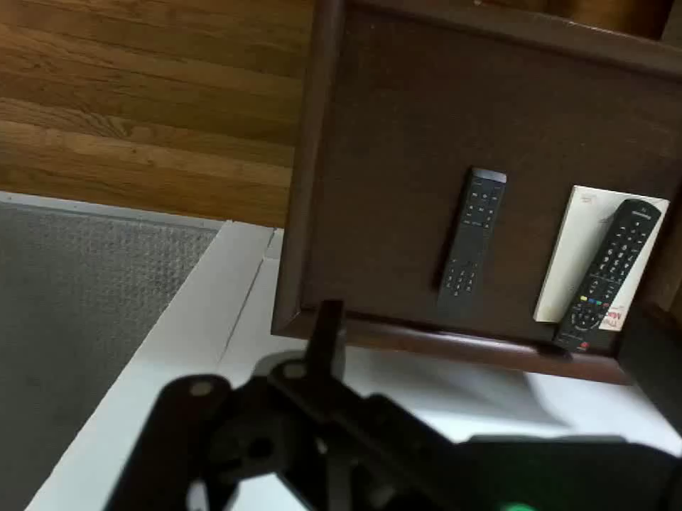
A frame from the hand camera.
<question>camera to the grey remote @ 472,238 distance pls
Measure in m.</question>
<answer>0.63 m</answer>
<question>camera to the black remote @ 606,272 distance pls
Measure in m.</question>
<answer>0.65 m</answer>
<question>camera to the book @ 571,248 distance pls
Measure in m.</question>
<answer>0.66 m</answer>
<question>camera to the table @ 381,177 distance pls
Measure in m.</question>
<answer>0.62 m</answer>
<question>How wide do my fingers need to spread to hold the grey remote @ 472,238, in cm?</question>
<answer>5 cm</answer>
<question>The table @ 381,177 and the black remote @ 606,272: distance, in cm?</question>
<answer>30 cm</answer>
